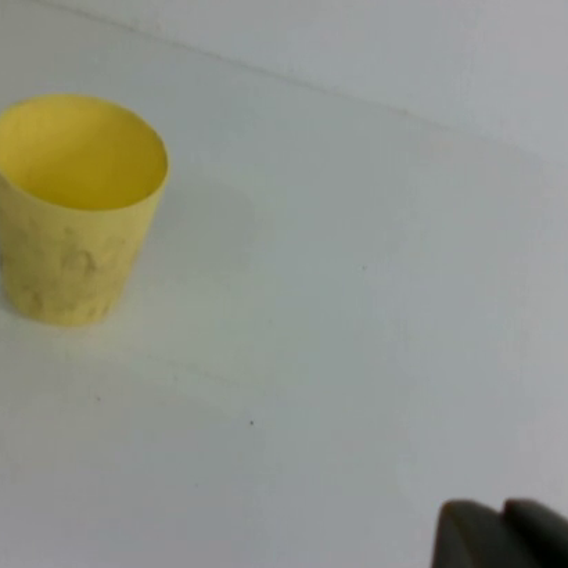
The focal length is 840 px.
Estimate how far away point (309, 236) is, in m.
0.472
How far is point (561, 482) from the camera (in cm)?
39.5
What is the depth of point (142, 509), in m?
0.345
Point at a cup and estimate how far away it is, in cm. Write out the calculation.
Position in the image: (76, 162)
Edge pixels: (78, 94), (78, 324)
Size in the image = 324 − 94 = 230 px
Physical size ≈ 10.3 cm
Distance from the camera = focal length × physical size ÷ size in the image = 840 × 10.3 ÷ 230 = 37.6 cm
